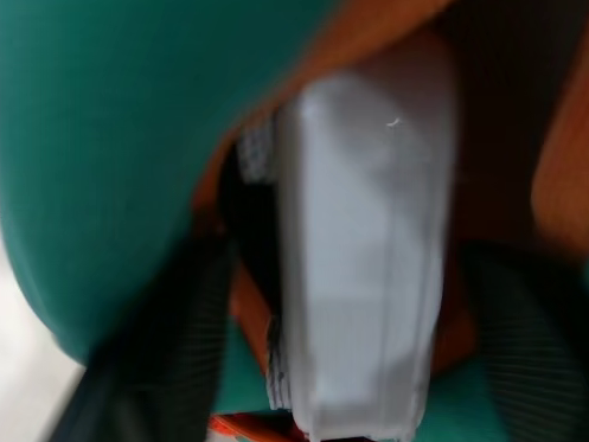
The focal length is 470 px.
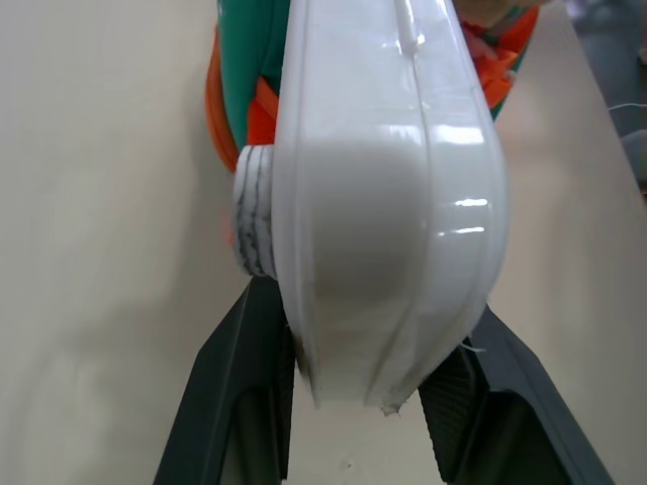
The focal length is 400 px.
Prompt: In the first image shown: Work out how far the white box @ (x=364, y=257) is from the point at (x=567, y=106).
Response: Around 3.8cm, point to point.

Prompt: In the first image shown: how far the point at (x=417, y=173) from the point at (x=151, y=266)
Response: Best guess: 4.3cm.

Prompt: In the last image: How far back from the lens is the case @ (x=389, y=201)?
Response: Close to 5.5cm.

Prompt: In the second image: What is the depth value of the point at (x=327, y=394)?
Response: The point at (x=327, y=394) sits about 7.4cm away.

